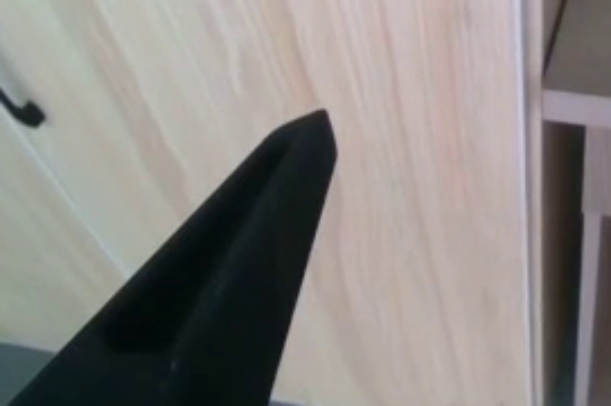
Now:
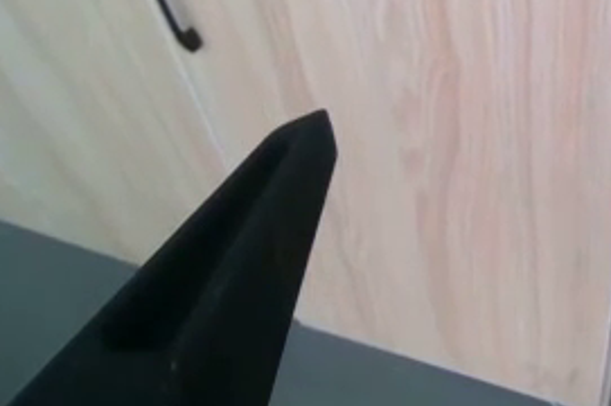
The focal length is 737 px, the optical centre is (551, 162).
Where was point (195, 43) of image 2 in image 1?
[35, 118]
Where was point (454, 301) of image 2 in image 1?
[366, 351]
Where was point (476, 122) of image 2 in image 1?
[356, 174]
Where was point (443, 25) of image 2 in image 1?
[302, 79]
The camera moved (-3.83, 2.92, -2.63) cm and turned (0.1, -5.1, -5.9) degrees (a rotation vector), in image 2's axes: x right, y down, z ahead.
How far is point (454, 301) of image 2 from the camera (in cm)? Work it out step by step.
Same point in image 1: (366, 351)
Lens distortion: small
Corrected for the turn = (366, 351) rotated by (-0.1, 5.1, 5.9) degrees = (416, 332)
Parallax in x = 416 - 454 = -38 px
Pixels from centre = 416 - 551 = -135 px
Depth = (focal length * move right - pixels from centre * move ahead) / parallax = (737 * (-3.83) - (-135) * (-2.63)) / (-38) = (-2822.71 - 355.05) / (-38) = -3177.76 / (-38) = 83.6 cm
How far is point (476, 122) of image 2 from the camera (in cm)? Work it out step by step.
Same point in image 1: (356, 174)
Lens distortion: small
Corrected for the turn = (356, 174) rotated by (-0.1, 5.1, 5.9) degrees = (424, 159)
Parallax in x = 424 - 476 = -52 px
Pixels from centre = 424 - 551 = -127 px
Depth = (focal length * move right - pixels from centre * move ahead) / parallax = (737 * (-3.83) - (-127) * (-2.63)) / (-52) = (-2822.71 - 334.01) / (-52) = -3156.72 / (-52) = 60.7 cm
